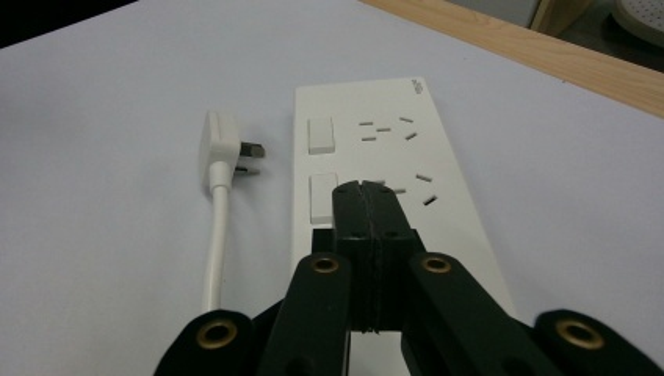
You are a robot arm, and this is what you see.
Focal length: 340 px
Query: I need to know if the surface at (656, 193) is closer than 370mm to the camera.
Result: yes
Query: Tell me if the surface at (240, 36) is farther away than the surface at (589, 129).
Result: yes
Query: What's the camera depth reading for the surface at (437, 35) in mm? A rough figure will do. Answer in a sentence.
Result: The surface at (437, 35) sits 298mm from the camera.
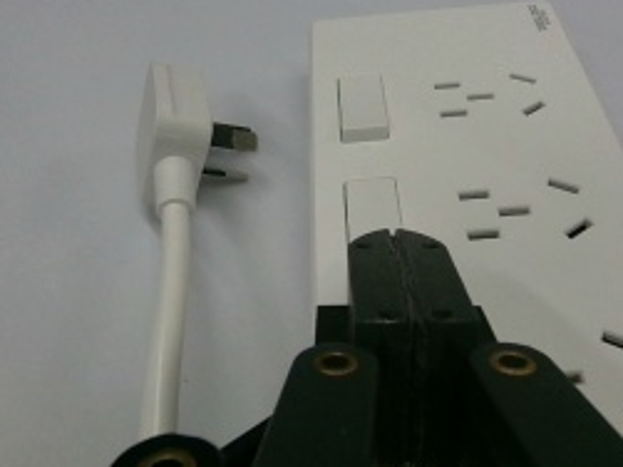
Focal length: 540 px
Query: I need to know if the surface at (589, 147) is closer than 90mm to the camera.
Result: no
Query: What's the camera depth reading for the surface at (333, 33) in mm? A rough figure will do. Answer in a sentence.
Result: The surface at (333, 33) sits 186mm from the camera.
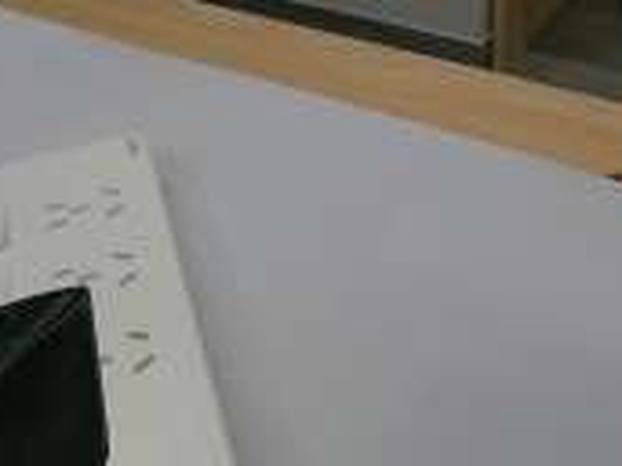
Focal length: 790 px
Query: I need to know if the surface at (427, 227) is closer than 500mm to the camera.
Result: yes
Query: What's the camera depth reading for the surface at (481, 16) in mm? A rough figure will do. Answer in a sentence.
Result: The surface at (481, 16) sits 1503mm from the camera.
